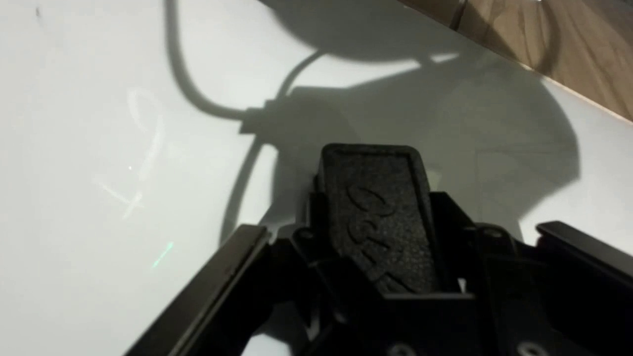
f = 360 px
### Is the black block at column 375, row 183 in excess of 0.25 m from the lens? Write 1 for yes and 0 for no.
0

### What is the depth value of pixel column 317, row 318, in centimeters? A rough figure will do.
11 cm

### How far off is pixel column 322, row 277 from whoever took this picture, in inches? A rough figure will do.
4 in

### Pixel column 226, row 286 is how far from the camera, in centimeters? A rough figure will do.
10 cm

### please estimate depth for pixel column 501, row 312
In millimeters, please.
81 mm

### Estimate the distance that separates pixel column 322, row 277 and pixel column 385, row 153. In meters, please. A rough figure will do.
0.09 m

